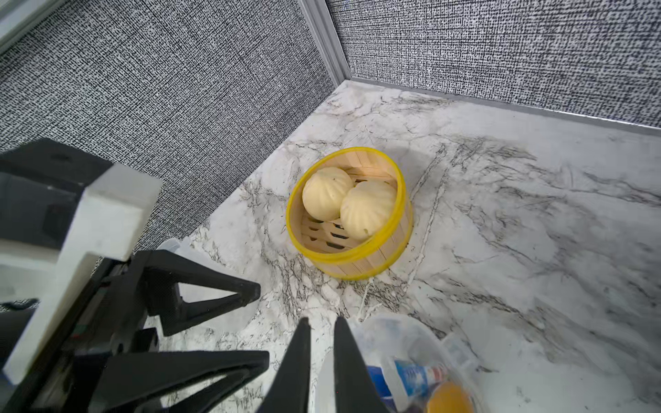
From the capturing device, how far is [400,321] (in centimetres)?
25.1

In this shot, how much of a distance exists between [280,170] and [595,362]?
0.490m

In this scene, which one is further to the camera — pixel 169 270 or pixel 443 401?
pixel 169 270

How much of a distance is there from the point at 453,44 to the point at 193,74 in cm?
49.6

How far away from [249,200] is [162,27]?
0.339m

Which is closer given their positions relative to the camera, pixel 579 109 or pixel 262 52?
pixel 579 109

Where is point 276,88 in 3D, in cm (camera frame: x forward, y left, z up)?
(58.8, 11.7, 26.5)

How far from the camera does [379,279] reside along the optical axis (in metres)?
0.287

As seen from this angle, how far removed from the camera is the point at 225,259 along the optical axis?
17.27 inches

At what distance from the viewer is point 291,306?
32.1 centimetres

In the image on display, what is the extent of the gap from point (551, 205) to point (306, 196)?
0.924 feet

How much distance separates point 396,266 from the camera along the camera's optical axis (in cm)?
28.5

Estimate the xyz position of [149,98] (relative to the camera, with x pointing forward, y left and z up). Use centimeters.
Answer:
(45.9, 34.3, 18.8)

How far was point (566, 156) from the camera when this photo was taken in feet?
0.880

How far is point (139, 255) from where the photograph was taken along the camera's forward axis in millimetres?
154

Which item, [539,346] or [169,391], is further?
[539,346]

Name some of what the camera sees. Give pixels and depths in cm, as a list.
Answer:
- toothpaste tube (415, 376): 12.1 cm
- yellow steamer (357, 257): 25.2 cm

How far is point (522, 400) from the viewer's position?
0.183m
